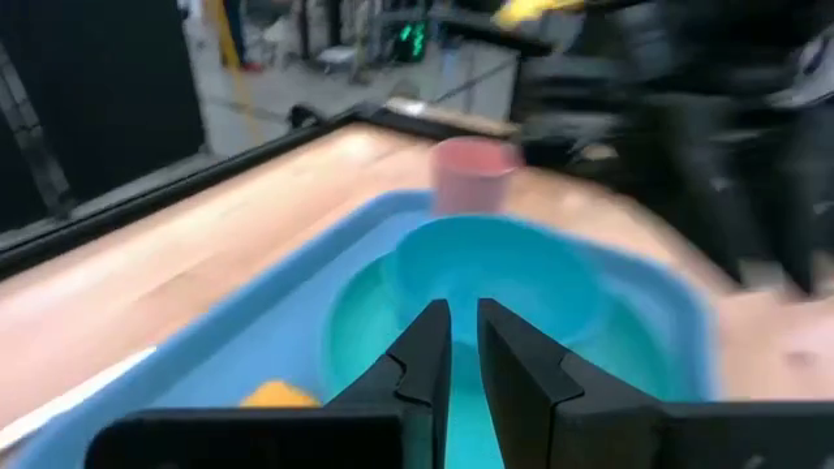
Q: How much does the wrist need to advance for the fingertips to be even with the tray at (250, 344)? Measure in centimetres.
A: I'd say 18.4 cm.
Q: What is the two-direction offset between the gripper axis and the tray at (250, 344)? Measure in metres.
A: It's 0.143 m left and 0.135 m down.
